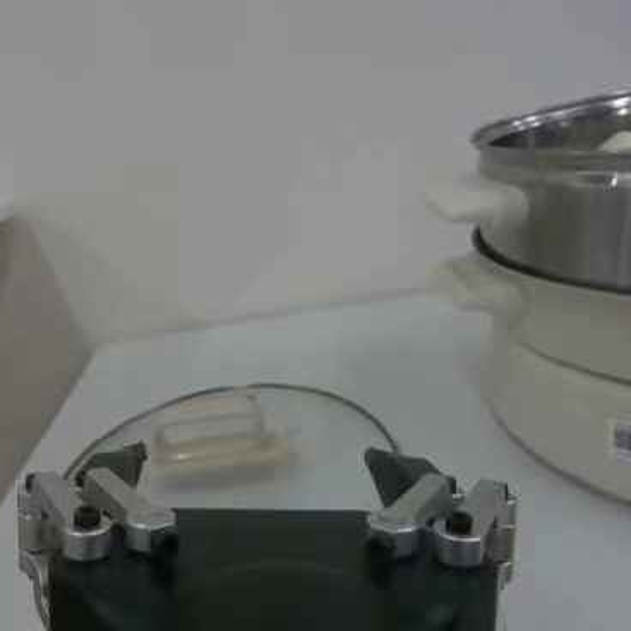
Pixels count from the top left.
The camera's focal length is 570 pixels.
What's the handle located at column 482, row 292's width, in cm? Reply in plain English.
It's about 3.0 cm across.
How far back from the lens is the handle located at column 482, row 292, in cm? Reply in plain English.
I'd estimate 36.8 cm.
